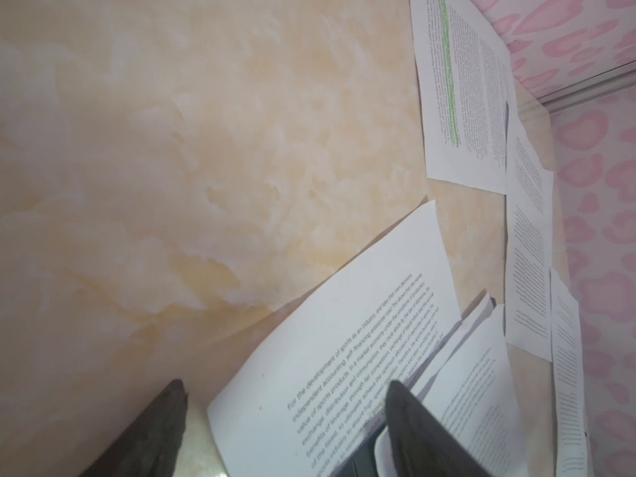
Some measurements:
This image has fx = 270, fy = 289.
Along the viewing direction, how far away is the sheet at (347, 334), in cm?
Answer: 15.4 cm
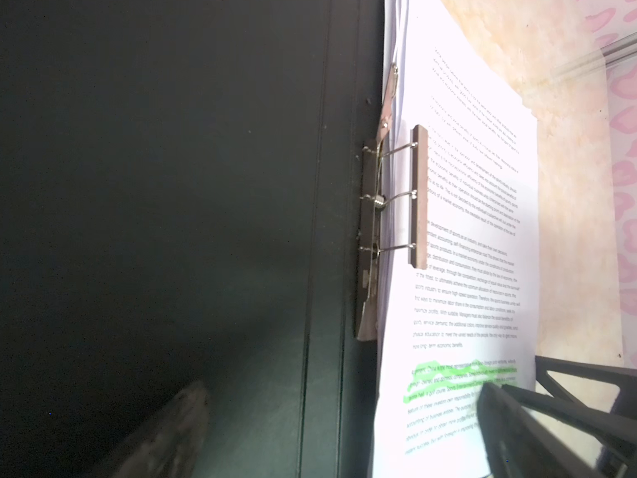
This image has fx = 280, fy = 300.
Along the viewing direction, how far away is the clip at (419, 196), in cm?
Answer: 13.6 cm
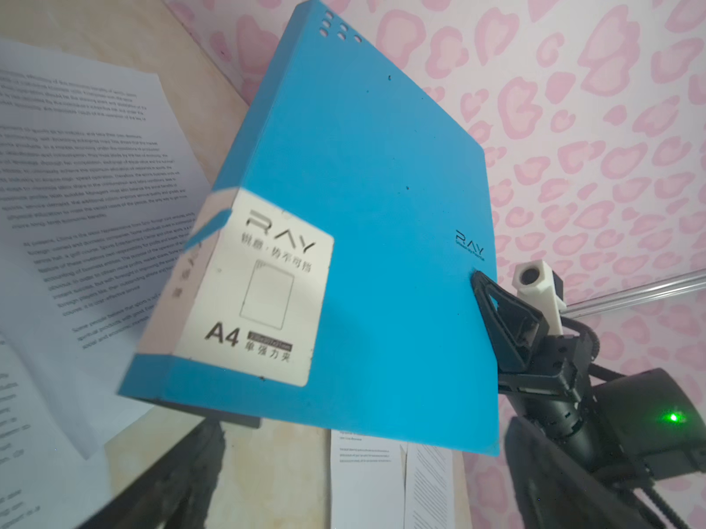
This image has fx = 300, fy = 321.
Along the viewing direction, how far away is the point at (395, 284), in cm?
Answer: 19.9 cm
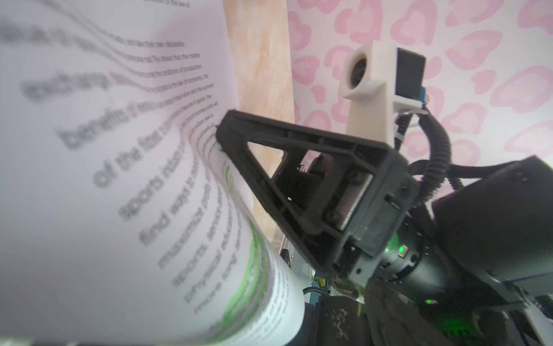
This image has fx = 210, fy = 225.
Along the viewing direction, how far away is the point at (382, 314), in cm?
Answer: 8.3 cm
